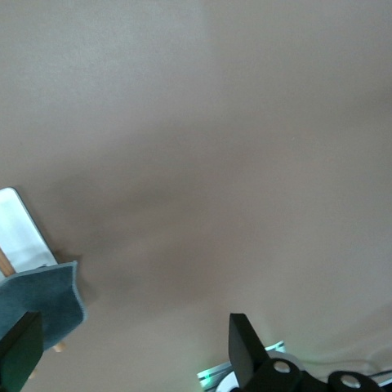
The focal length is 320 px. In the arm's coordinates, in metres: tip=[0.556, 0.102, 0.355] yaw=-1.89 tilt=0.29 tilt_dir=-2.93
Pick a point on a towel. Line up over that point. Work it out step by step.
Towel: pixel (16, 306)
Going straight down, the gripper lands at: (116, 166)
Error right in the picture ~ -0.146 m
Error up in the picture ~ -0.157 m
Picture right, in the arm's axes = (cos(yaw), sin(yaw)) = (cos(-1.89), sin(-1.89)) = (-0.314, -0.949)
Picture up, in the arm's axes = (-sin(yaw), cos(yaw)) = (0.949, -0.314)
Move = error right * picture right + error up * picture up = -0.146 * (-0.314, -0.949) + (-0.157) * (0.949, -0.314) = (-0.103, 0.188) m
Target = tip + move = (0.556, 0.102) + (-0.103, 0.188) = (0.453, 0.290) m
Length of the move = sqrt((-0.103)**2 + 0.188**2) = 0.214 m
Lined up to begin with (within 0.02 m)? 0.214 >= 0.02, so no
